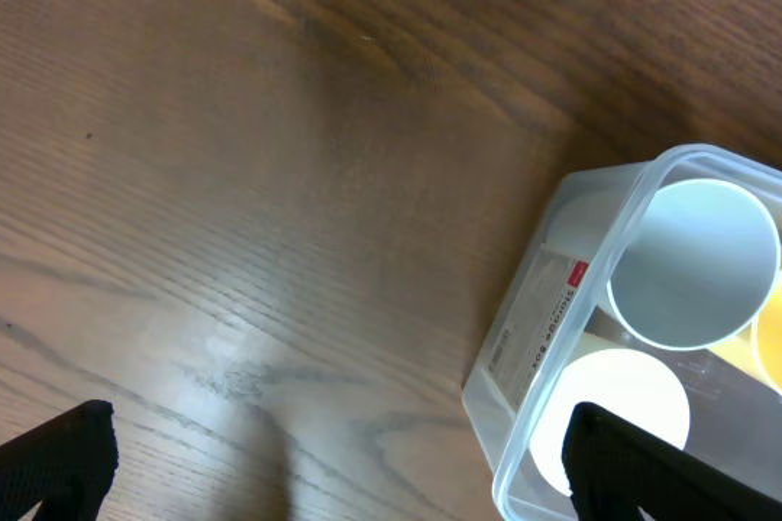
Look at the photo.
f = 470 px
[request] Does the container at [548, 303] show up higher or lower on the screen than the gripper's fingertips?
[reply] Higher.
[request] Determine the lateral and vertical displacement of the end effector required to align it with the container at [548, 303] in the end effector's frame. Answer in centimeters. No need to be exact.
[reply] 11 cm right, then 5 cm down.
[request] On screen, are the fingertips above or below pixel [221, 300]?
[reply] Below.
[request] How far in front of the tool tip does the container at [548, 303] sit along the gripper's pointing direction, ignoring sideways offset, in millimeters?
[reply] Approximately 138 mm.
